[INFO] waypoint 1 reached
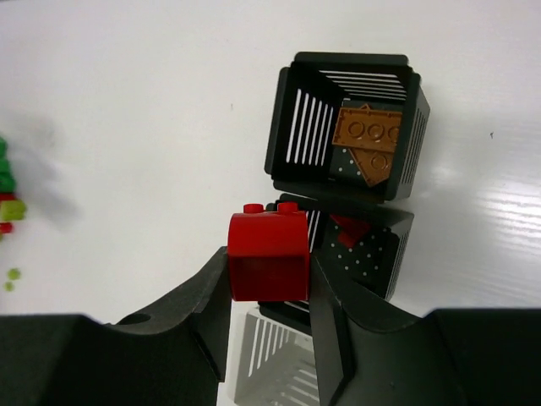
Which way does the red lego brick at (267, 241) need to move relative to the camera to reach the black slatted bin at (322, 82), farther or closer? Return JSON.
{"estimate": "farther"}

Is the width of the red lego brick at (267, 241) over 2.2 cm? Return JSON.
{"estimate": true}

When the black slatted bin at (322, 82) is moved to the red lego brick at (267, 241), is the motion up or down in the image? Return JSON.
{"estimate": "down"}

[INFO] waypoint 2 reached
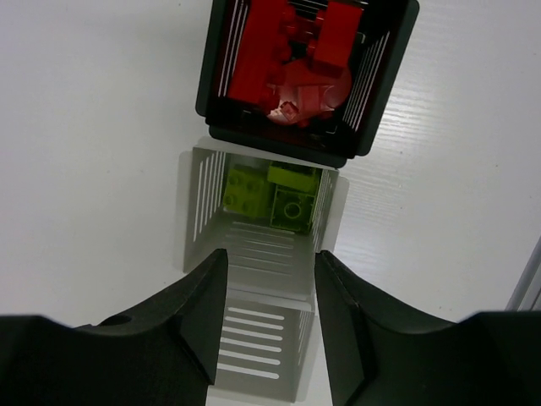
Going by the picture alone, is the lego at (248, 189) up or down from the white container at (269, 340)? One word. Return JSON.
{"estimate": "up"}

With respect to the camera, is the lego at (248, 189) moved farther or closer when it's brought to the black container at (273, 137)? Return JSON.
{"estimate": "closer"}

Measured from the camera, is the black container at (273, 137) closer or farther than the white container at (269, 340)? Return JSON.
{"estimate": "closer"}

